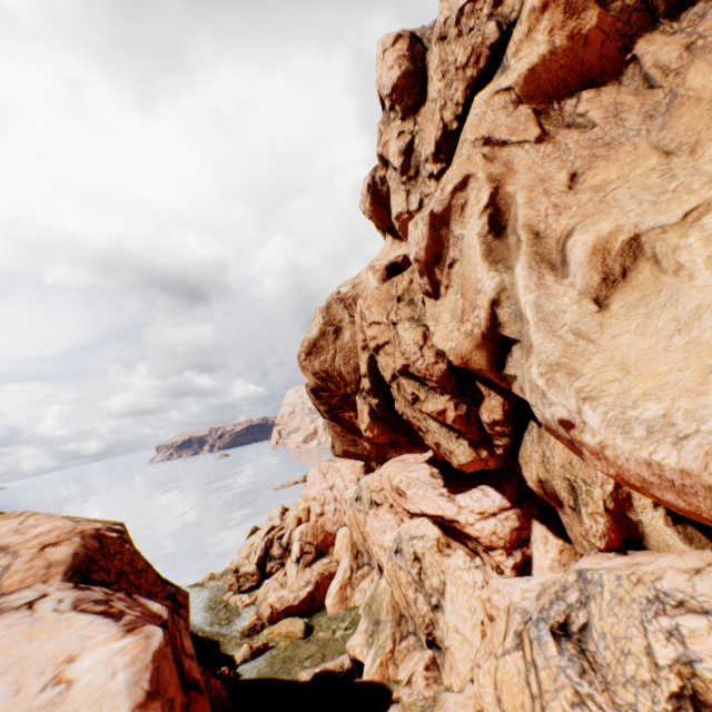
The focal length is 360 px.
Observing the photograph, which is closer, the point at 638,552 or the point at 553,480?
the point at 638,552

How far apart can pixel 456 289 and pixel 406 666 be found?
2123 cm

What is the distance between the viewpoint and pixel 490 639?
416 inches

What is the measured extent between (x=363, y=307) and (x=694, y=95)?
1122 centimetres

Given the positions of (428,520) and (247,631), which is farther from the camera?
(247,631)

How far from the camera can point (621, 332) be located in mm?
6184

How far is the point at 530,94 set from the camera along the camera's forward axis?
35.7 ft

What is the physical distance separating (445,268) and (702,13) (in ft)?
33.9

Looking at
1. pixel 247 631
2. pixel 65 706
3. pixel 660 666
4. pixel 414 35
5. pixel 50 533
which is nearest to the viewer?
pixel 660 666

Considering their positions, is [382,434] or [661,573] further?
[382,434]

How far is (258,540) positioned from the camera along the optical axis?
142ft

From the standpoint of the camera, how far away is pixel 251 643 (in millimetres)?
25859

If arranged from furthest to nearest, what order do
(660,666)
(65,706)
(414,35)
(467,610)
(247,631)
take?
(247,631) → (467,610) → (414,35) → (65,706) → (660,666)

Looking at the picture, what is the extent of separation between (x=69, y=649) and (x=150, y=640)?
186 centimetres

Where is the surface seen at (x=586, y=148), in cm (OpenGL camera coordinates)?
(624, 561, -962)

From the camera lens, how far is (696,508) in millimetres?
4523

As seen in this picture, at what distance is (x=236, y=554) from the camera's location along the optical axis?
4897 centimetres

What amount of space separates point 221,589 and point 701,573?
43224mm

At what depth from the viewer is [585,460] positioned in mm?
6109

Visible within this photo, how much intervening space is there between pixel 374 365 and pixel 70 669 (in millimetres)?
12755

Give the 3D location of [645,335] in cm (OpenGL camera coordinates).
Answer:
(476, 34, -584)

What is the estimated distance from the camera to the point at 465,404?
12023 millimetres

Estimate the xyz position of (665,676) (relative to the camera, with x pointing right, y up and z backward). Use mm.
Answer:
(5099, -5283, -5859)
